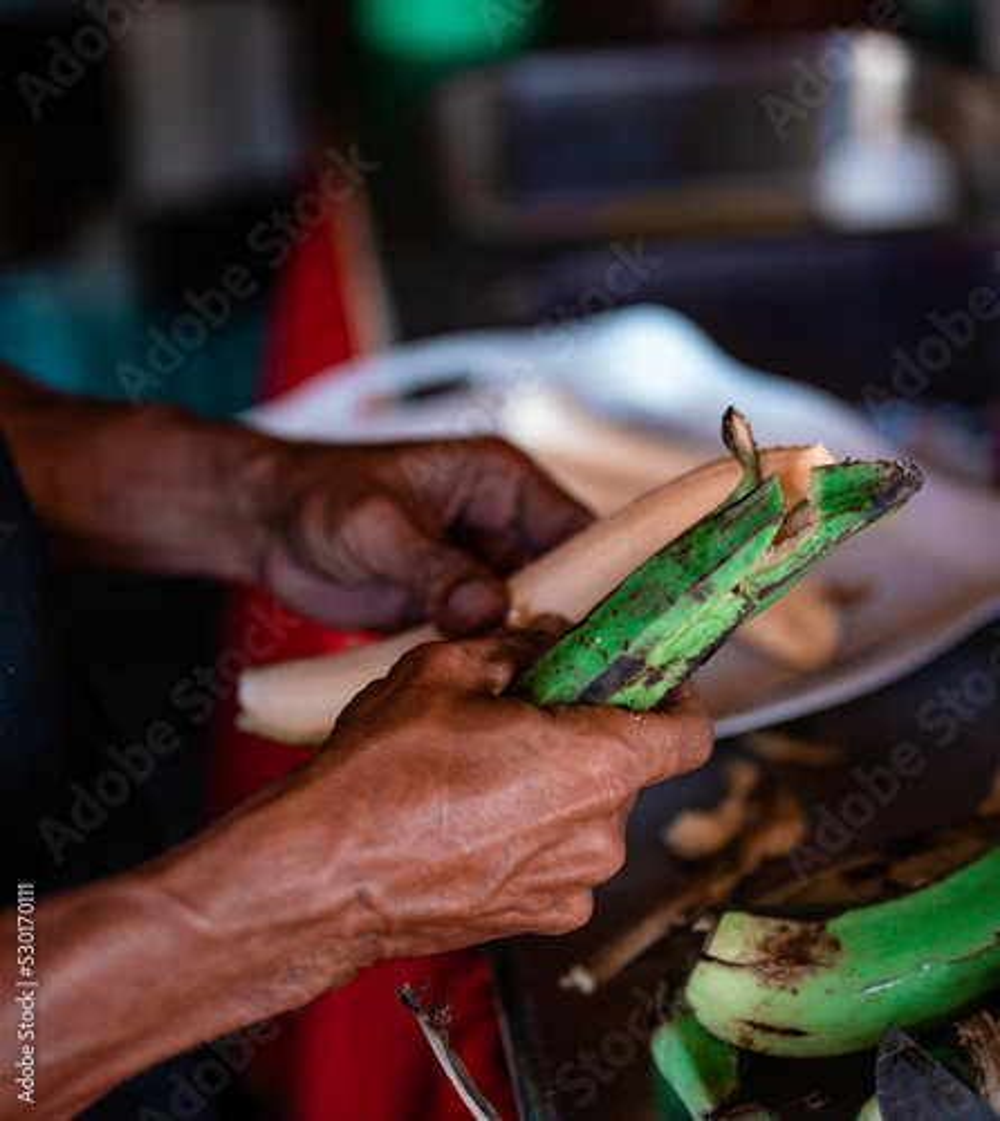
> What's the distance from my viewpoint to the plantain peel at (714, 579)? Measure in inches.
19.3 in
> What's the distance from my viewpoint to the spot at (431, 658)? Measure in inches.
20.4 in
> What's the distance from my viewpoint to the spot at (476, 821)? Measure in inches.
19.1 in
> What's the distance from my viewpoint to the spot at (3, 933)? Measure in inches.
18.7 in
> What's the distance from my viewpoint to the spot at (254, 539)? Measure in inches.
28.4 in
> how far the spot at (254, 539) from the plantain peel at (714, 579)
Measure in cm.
27.6 cm
